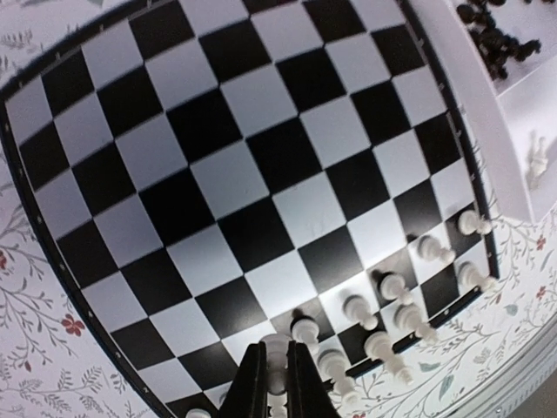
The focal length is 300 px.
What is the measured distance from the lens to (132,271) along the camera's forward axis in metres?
0.149

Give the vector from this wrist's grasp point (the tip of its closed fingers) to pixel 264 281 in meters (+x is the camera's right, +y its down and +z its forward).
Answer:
(-0.007, -0.010, 0.065)

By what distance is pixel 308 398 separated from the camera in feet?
0.203

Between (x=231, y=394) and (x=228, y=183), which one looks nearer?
(x=231, y=394)

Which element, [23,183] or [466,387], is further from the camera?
[466,387]

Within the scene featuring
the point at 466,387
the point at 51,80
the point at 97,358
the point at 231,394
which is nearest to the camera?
the point at 231,394

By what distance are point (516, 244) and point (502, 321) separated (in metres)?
0.079

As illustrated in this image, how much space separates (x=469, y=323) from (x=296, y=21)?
0.877 feet

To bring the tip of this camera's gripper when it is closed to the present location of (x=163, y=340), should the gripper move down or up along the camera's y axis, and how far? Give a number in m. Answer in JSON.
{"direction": "down", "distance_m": 0.029}

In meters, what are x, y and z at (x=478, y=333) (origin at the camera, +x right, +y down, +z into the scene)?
(0.185, 0.118, 0.212)

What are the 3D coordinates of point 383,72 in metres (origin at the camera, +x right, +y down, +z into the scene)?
(0.063, -0.077, 0.155)

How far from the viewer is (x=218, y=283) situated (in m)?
0.156

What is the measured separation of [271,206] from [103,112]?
10.6 centimetres

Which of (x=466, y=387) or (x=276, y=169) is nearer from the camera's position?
(x=276, y=169)

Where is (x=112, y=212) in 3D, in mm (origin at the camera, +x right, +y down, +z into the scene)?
(-88, 4, 144)

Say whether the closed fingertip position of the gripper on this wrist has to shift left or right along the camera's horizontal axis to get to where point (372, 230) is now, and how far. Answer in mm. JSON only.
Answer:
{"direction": "right", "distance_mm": 55}

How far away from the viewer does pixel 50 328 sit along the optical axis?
0.161 meters

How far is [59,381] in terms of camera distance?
0.165m

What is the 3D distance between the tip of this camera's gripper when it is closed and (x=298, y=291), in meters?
0.070

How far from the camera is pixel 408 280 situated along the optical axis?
6.78 inches

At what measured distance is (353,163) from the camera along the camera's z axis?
15.8cm

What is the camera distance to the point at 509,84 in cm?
16.0

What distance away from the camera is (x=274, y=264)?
6.24 inches

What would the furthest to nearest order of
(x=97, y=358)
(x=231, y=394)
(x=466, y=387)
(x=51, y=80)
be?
1. (x=466, y=387)
2. (x=97, y=358)
3. (x=51, y=80)
4. (x=231, y=394)

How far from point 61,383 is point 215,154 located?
223 millimetres

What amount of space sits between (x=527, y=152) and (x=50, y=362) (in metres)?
0.437

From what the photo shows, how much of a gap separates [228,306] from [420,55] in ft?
0.631
